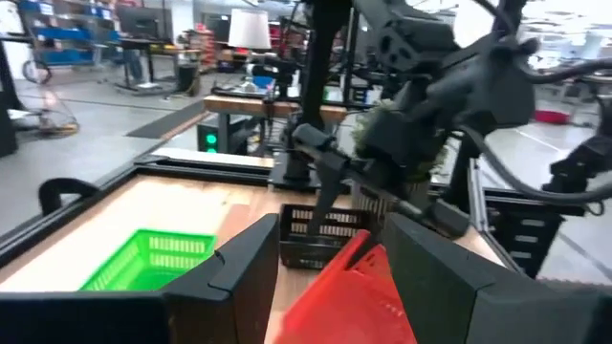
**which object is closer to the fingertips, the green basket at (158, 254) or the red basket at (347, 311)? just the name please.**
The red basket.

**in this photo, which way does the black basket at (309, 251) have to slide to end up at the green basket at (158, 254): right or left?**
Left.

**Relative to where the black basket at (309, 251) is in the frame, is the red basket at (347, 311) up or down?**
Down.

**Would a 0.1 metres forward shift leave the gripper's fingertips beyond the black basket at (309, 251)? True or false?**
False.

